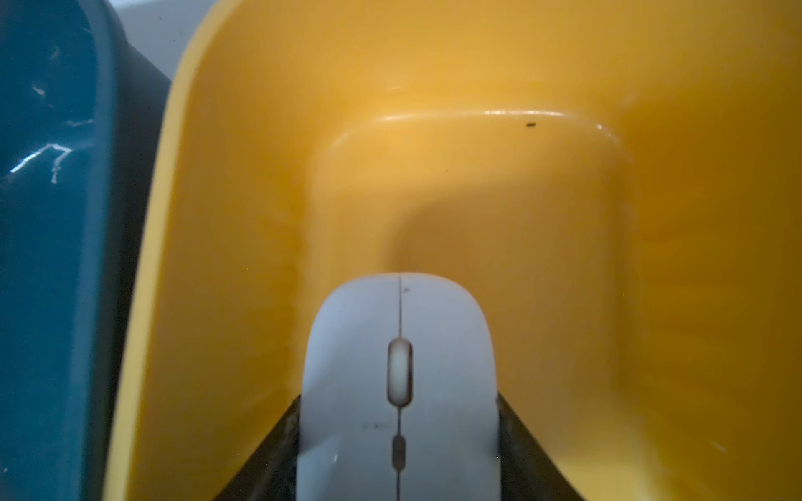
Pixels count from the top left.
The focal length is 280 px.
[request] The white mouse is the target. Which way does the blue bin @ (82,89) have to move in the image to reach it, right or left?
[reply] right
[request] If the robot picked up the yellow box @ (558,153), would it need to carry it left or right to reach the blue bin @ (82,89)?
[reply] left
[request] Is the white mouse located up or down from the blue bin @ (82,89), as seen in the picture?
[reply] down
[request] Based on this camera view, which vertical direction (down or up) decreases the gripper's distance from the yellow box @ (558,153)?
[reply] up
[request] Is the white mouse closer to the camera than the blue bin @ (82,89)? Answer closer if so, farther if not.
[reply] closer
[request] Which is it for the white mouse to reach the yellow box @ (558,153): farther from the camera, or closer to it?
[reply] farther
